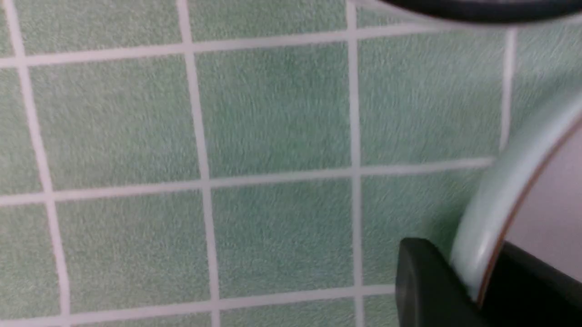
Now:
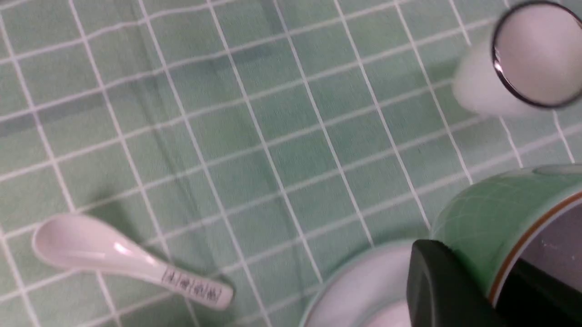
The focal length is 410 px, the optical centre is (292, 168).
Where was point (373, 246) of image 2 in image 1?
out of view
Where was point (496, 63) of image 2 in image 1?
out of view
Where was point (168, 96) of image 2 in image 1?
out of view
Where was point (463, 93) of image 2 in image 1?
out of view
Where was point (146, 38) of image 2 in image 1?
out of view
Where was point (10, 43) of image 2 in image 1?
out of view
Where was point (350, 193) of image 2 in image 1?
out of view
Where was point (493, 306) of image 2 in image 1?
on the gripper
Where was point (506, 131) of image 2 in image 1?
out of view
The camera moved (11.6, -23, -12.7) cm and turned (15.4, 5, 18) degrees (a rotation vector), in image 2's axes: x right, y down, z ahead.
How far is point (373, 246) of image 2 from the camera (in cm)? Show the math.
In image 1: out of view, so can't triangulate
Depth ≈ 30.4 cm
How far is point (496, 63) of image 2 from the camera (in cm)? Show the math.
In image 1: out of view, so can't triangulate
Depth ≈ 25.4 cm
